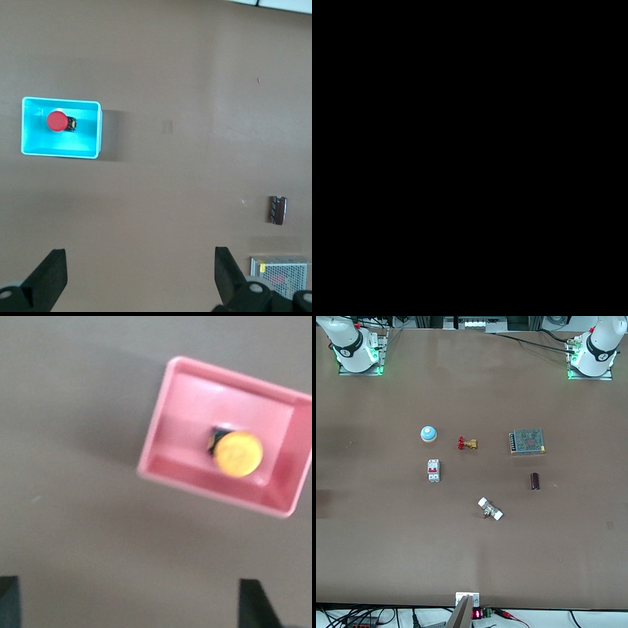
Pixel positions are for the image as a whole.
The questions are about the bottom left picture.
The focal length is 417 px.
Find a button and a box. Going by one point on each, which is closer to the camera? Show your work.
Button: pixel (237, 453), depth ≈ 34.9 cm
Box: pixel (174, 435), depth ≈ 43.5 cm
Comparison: 34.9 < 43.5
Closer to the camera: button
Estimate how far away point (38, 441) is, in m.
0.438
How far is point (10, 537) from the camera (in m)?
0.453
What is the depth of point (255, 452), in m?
0.349
